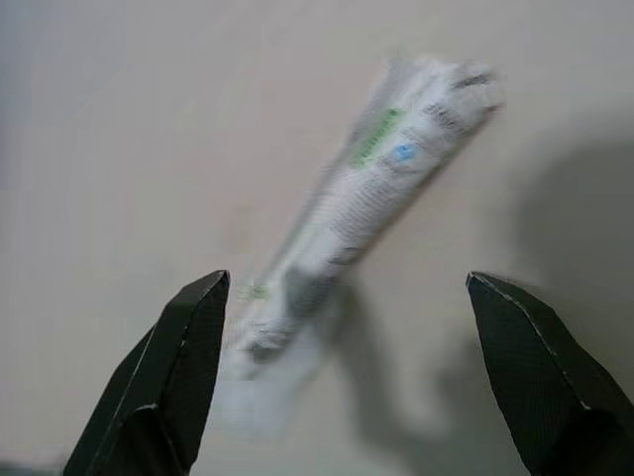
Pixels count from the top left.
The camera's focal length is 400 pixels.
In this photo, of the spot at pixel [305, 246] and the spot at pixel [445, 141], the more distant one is the spot at pixel [305, 246].
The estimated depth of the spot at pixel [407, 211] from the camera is 12.9 centimeters.
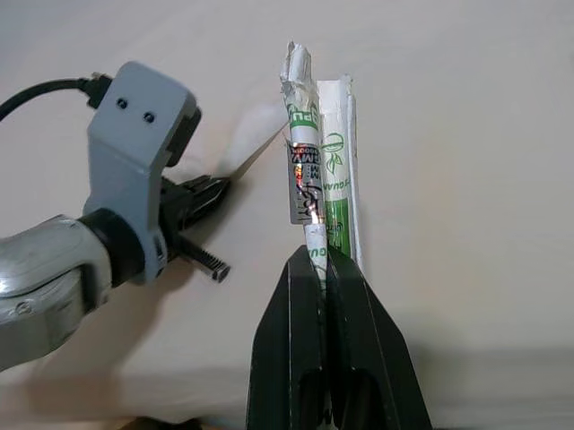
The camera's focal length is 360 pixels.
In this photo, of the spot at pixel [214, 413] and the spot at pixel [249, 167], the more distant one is the spot at pixel [249, 167].
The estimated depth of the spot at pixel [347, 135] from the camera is 12.0 centimeters.
